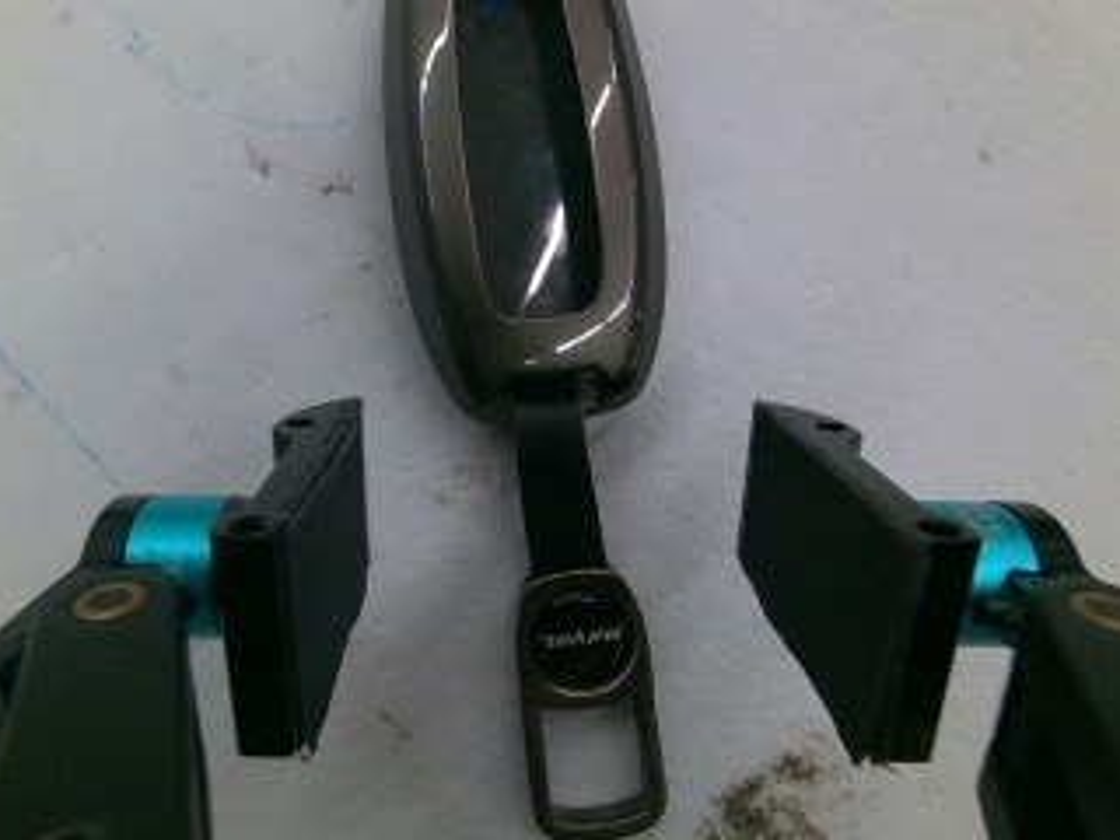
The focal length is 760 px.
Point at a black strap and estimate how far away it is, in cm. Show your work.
Location: (558, 491)
Edges: (541, 386), (570, 570)
Span in pixels = sqrt((570 - 541)^2 + (570 - 386)^2) = 186 px
Actual span ≈ 2.9 cm
Depth = focal length * actual span / span in pixels = 760 * 2.9 / 186 = 11.8 cm
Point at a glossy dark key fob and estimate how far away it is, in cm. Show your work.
Location: (526, 194)
Edges: (396, 213), (658, 194)
Span in pixels = sqrt((658 - 396)^2 + (213 - 194)^2) = 263 px
Actual span ≈ 4.1 cm
Depth = focal length * actual span / span in pixels = 760 * 4.1 / 263 = 11.8 cm
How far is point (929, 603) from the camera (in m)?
0.067
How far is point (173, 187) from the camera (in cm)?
13.1
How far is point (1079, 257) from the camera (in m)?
0.130
